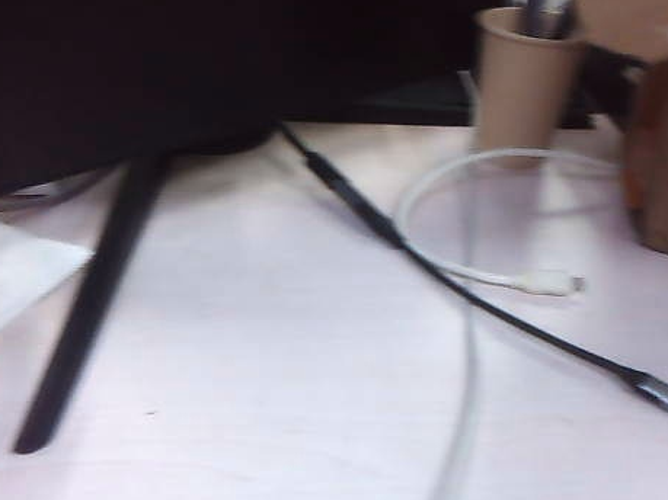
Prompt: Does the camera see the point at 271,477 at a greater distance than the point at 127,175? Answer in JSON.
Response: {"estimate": false}

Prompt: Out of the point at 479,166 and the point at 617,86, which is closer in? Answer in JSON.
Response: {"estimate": "point at 479,166"}

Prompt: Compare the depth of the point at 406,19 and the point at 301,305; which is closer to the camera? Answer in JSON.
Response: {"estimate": "point at 301,305"}

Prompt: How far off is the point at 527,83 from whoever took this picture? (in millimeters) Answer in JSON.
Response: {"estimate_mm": 431}

